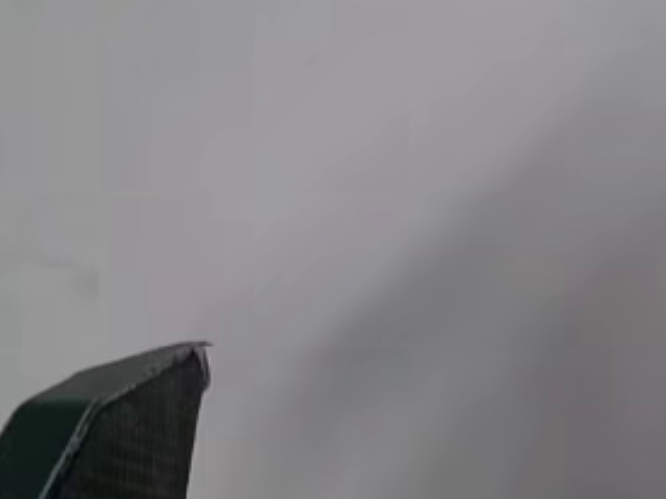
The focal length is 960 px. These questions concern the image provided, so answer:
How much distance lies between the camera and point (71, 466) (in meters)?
0.069

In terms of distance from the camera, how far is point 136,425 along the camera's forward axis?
82mm

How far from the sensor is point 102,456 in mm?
74

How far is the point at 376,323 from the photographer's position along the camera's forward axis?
0.188 m

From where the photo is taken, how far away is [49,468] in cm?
6.8

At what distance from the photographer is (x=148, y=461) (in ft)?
0.278
